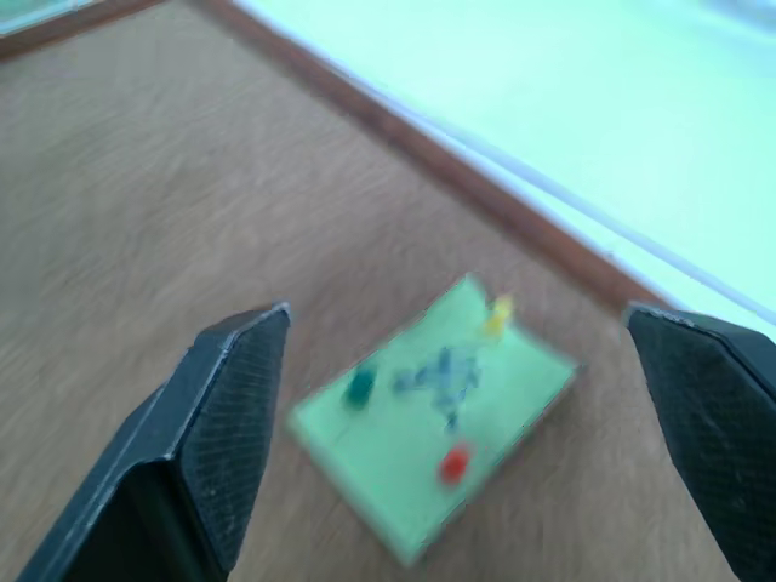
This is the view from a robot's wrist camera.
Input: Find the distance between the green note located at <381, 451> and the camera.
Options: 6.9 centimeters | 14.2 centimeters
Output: 14.2 centimeters
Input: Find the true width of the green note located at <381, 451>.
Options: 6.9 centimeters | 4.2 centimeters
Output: 6.9 centimeters
